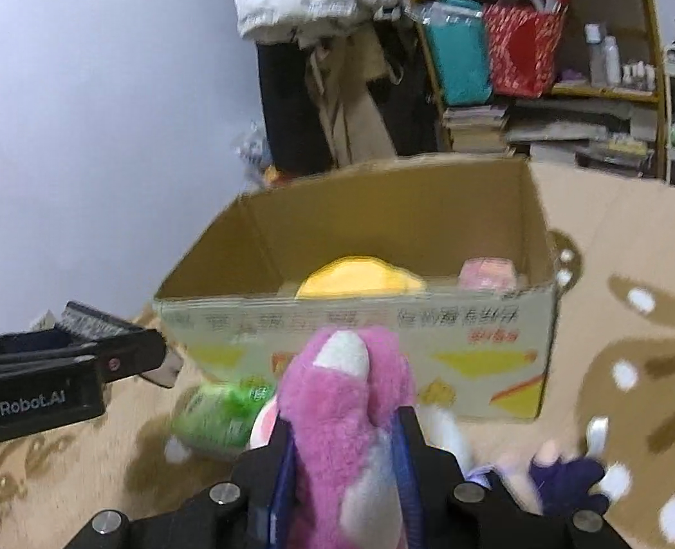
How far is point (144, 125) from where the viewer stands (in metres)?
1.087

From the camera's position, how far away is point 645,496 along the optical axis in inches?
5.64

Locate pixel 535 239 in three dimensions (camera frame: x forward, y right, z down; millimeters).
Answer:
(228, 124, -24)

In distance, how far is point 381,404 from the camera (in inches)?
4.14

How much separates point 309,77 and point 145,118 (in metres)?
0.523

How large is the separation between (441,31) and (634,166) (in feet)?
2.170

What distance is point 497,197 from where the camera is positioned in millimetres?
276

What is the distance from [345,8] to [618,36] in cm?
80.5

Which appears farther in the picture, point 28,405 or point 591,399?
point 591,399

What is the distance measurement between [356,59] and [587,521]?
4.198 feet

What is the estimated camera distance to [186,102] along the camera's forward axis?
115.7cm

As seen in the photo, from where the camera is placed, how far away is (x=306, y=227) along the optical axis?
1.145 feet

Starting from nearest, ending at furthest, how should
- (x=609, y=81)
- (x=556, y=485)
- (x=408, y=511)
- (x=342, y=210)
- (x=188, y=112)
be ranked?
(x=408, y=511), (x=556, y=485), (x=342, y=210), (x=609, y=81), (x=188, y=112)

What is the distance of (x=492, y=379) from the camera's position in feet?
0.651

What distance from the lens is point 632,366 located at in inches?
8.33

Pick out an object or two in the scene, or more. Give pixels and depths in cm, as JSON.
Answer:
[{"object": "pink bear", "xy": [342, 508], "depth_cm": 8.3}]

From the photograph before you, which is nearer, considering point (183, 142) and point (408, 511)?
point (408, 511)

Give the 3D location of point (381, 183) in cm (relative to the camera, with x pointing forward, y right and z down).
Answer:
(30.2, 3.4, -7.0)
